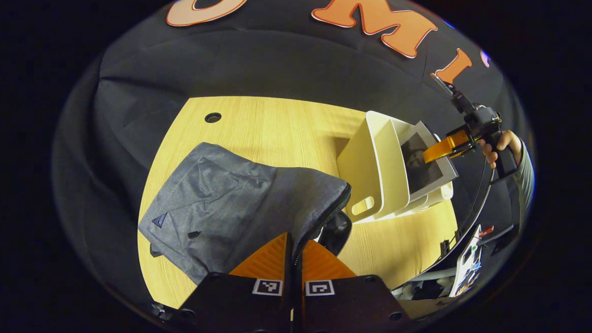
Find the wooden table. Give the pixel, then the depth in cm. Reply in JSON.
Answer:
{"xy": [272, 128], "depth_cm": 48.6}

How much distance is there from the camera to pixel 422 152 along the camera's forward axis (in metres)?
0.304

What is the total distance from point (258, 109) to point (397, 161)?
465 millimetres

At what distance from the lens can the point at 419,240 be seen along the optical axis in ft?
1.249

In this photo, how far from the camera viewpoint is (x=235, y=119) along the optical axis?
0.480 meters

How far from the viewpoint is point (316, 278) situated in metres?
0.070

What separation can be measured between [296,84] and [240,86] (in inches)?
7.83

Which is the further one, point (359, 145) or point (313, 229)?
point (359, 145)

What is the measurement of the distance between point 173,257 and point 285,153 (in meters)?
0.399

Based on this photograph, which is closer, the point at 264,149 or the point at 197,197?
the point at 197,197

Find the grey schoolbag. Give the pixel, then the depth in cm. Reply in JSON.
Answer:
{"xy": [232, 204], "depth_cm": 30.0}

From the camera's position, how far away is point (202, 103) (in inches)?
19.49

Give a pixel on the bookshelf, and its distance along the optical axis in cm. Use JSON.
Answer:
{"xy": [367, 169], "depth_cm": 32.2}

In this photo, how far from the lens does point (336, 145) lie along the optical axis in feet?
1.654

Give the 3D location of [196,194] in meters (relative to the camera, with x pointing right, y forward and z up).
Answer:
(-0.209, 0.290, -0.065)

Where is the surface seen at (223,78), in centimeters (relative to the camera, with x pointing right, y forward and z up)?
(-24.0, 43.0, 33.9)

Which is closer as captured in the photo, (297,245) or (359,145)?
(297,245)

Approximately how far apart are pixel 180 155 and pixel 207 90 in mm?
297

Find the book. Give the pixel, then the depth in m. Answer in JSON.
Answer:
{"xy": [418, 160], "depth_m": 0.312}

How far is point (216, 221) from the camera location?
0.896ft

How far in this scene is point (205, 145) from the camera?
36.9cm
